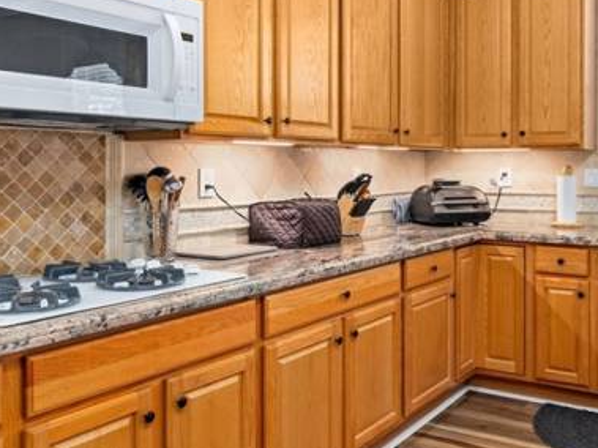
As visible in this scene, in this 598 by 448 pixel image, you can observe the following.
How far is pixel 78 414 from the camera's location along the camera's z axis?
1707mm

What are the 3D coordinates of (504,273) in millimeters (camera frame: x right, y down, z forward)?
(1066, 257, 3536)

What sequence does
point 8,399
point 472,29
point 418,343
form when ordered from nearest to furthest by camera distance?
point 8,399
point 418,343
point 472,29

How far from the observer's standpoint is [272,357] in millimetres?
2247

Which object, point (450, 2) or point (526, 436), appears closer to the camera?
point (526, 436)

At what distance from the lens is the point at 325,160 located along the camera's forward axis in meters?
3.63

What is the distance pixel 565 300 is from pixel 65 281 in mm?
2356

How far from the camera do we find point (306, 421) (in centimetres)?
242

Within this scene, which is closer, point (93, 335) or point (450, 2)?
point (93, 335)

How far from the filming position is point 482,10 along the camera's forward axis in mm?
3897

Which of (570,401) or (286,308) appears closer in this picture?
(286,308)

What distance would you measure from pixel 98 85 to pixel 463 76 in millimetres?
2550

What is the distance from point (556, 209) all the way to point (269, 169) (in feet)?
5.99

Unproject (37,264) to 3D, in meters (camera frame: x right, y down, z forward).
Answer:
(-0.82, 0.12, 2.32)

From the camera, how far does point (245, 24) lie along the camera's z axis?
8.48ft

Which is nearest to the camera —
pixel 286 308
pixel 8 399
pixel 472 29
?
pixel 8 399

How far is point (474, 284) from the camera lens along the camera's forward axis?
3.59m

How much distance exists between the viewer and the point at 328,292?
97.8 inches

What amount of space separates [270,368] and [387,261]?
76 cm

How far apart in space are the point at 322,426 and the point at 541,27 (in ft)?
8.23

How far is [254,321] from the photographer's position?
2.18 m

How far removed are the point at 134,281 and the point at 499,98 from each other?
8.57 feet

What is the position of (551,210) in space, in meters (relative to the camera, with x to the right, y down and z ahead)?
(1.52, -0.08, 4.05)
